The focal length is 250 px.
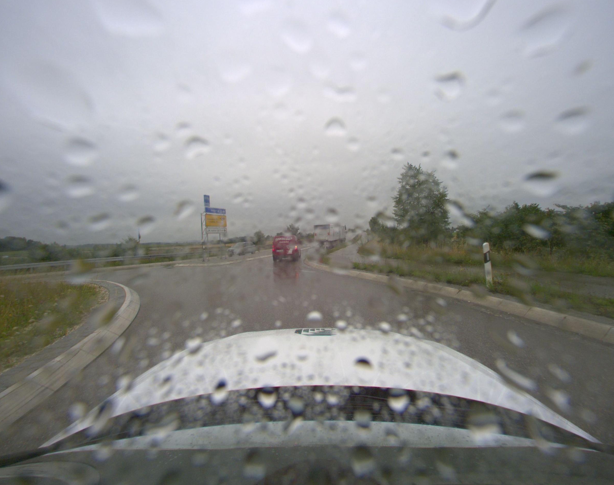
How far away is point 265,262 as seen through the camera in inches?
688

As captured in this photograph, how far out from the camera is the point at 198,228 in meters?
20.0

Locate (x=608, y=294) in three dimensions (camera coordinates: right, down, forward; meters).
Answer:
(5.29, 0.90, 4.31)

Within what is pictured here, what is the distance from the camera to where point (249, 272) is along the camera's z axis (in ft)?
39.9

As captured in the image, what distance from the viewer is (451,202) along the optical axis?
16.6 meters

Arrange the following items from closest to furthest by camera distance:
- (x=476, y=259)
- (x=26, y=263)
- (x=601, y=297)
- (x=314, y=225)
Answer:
(x=601, y=297), (x=476, y=259), (x=26, y=263), (x=314, y=225)

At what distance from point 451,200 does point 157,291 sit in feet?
57.1

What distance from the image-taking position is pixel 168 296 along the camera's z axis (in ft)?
24.1

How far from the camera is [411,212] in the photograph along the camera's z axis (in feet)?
53.4

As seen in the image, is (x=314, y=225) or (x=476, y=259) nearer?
(x=476, y=259)

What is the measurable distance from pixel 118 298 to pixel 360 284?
256 inches

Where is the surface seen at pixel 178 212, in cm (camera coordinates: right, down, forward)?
(-986, -229, 1935)

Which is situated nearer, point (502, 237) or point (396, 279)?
point (396, 279)

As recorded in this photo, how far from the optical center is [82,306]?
5.30 metres

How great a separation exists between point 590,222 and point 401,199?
30.5ft

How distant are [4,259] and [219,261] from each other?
19.3 m

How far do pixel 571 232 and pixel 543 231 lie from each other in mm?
910

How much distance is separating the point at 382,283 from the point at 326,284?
1858 millimetres

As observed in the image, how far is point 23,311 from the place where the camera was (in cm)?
529

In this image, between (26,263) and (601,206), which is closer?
(601,206)

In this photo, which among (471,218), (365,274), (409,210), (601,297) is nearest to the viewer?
(601,297)

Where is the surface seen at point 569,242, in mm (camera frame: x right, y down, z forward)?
(11099, -3, 10347)

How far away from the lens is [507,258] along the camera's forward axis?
8.77 m
